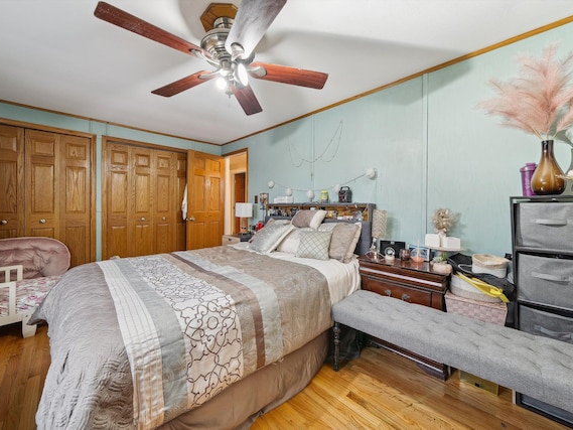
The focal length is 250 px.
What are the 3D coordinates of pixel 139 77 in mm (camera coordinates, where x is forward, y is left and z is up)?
(2625, 1502, 1414)

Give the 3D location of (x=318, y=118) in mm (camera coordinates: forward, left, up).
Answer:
(3449, -448, 1320)

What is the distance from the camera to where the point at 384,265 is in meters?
2.24

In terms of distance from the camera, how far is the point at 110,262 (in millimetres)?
2266

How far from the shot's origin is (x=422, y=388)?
5.81ft

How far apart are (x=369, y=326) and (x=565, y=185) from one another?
1.68m

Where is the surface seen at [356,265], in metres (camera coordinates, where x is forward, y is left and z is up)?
(2.42, -0.68, -0.49)

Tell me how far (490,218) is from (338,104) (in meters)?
2.09

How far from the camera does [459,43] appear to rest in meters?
2.04

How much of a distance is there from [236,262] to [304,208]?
4.86ft

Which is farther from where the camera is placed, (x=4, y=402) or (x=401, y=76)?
(x=401, y=76)

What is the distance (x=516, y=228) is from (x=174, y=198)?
489 centimetres

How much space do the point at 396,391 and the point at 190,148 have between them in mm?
4903

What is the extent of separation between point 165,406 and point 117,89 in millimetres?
3193

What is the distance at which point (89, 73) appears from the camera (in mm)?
2556

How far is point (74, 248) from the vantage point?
3889 millimetres

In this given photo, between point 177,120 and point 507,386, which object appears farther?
point 177,120

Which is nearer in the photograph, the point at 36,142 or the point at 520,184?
the point at 520,184

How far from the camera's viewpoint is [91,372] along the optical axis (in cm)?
97

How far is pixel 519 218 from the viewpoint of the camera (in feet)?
5.47

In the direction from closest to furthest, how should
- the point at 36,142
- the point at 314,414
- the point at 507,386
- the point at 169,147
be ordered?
the point at 507,386, the point at 314,414, the point at 36,142, the point at 169,147

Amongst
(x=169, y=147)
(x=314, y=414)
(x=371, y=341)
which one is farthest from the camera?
(x=169, y=147)

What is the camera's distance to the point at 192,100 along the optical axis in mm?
3147
